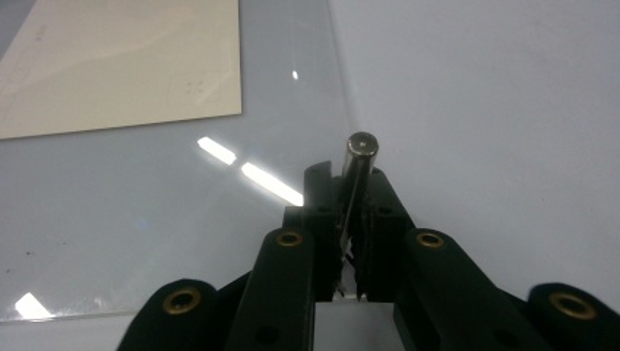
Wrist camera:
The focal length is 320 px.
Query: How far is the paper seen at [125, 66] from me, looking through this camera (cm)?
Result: 18.0 centimeters.
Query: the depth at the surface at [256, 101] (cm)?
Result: 16.6 centimeters.
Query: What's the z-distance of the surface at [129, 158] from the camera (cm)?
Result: 14.6 centimeters.
